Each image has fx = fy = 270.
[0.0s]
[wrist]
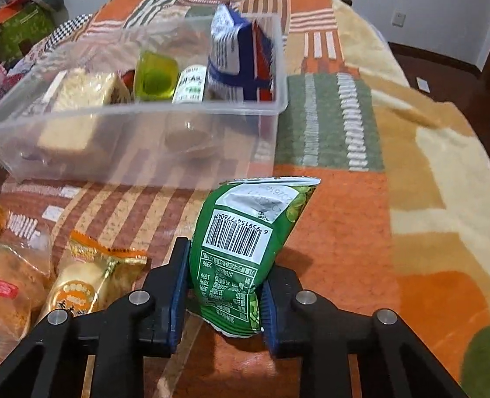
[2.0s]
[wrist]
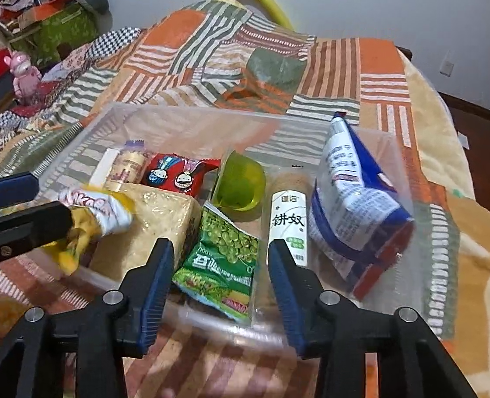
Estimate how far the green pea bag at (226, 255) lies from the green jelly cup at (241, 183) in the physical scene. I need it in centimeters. 5.2 cm
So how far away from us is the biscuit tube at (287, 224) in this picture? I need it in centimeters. 14.4 cm
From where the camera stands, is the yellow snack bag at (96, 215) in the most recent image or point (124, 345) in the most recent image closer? point (124, 345) in the most recent image
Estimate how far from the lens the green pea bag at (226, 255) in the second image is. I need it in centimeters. 13.3 cm
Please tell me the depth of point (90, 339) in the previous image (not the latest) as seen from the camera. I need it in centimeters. 6.0 cm
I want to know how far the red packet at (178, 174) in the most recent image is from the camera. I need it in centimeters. 17.8 cm
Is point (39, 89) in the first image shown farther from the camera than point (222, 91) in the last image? nope
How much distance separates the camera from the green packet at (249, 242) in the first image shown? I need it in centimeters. 8.6 cm
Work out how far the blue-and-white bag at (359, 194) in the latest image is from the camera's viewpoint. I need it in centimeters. 11.0 cm
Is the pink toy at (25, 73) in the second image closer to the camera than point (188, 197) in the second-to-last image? nope
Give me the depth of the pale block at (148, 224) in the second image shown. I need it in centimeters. 13.2 cm
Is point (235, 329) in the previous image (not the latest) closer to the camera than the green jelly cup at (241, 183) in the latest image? yep
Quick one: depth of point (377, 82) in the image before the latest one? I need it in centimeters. 19.7 cm
